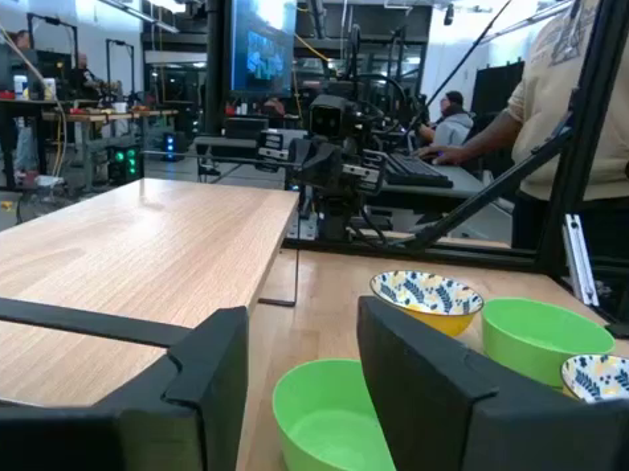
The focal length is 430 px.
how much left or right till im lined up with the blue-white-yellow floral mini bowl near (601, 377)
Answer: right by 11.3 in
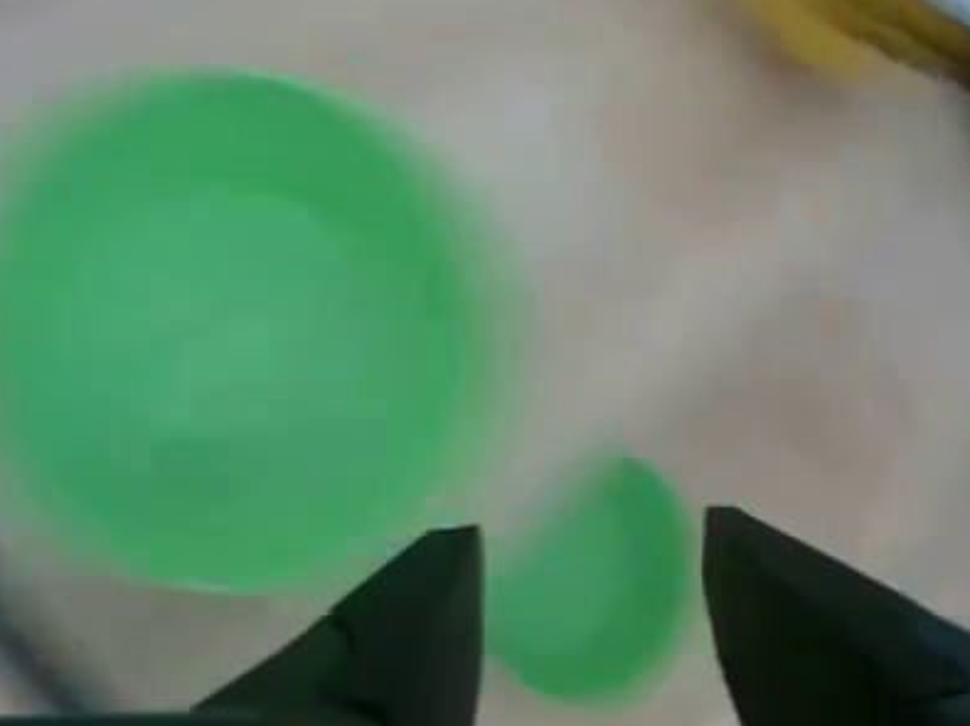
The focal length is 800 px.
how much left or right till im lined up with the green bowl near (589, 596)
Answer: right by 1.1 in
